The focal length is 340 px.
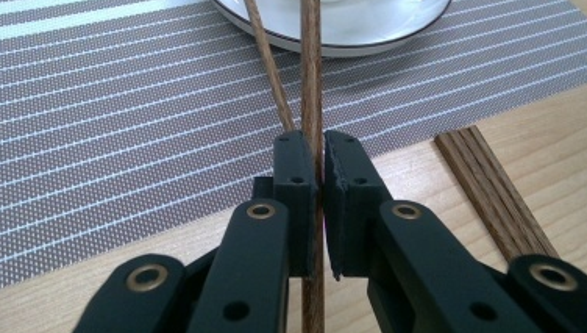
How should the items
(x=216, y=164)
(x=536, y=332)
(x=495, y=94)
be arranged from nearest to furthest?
(x=536, y=332) < (x=216, y=164) < (x=495, y=94)

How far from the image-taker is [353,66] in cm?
22.4

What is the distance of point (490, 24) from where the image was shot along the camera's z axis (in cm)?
25.9

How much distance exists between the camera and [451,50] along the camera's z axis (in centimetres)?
24.1

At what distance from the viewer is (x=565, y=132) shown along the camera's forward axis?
8.65 inches

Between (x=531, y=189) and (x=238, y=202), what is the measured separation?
16.9cm

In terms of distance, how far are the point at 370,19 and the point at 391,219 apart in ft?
0.656

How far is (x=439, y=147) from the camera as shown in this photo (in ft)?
0.663

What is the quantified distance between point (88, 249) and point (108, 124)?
0.069 m

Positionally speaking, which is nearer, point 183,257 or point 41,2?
point 183,257

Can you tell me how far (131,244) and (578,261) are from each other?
23.1 cm

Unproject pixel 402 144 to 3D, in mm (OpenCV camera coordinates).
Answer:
(64, -13, 200)

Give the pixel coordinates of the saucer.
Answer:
(367,38)

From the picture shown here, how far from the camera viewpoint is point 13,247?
0.506ft

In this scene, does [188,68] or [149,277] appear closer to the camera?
[149,277]

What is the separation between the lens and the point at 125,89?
0.198m

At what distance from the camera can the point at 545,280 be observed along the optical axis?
58 millimetres

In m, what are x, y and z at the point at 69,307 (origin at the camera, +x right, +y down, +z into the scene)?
(-0.098, 0.061, 0.147)
